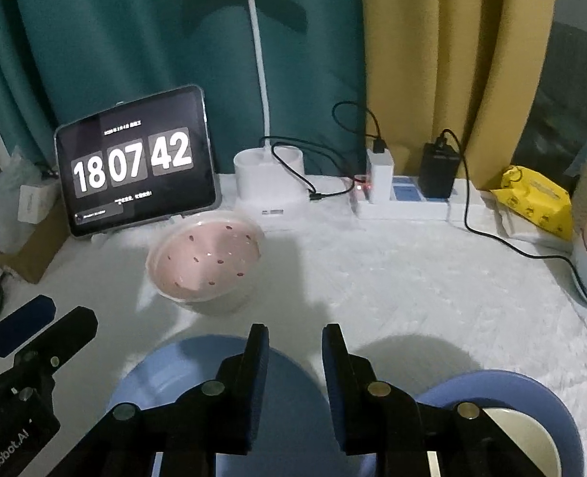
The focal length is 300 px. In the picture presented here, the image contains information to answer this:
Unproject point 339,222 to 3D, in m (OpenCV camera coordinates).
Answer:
(0.059, -0.020, 0.376)

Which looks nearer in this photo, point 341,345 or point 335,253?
point 341,345

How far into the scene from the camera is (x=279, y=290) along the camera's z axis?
1.002 feet

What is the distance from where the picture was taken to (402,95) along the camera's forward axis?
324 mm

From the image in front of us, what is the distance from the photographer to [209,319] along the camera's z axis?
283 millimetres

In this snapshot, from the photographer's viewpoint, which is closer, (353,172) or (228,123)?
(228,123)

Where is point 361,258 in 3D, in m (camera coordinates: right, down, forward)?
(0.077, 0.023, 0.329)

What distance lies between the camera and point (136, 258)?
349mm

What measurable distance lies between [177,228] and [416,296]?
0.868 feet

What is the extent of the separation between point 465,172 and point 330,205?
19.9 cm

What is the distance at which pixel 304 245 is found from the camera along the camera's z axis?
13.76 inches

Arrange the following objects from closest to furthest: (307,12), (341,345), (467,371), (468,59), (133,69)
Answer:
(341,345) → (467,371) → (468,59) → (307,12) → (133,69)

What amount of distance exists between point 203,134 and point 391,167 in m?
0.245

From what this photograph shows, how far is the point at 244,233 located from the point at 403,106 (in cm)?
25.4

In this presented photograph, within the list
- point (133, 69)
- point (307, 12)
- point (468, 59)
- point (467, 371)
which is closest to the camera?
point (467, 371)

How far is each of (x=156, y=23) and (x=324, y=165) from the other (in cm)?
33.9

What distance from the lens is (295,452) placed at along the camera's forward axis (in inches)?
6.77

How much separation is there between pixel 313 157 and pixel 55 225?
42.1cm

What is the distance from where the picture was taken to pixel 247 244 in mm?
312

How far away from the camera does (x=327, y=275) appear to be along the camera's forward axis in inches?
12.43

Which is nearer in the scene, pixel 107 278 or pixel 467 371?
pixel 467 371

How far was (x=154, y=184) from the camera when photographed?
37.4 cm

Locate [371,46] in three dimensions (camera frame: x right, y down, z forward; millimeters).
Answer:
(95, -237, 300)
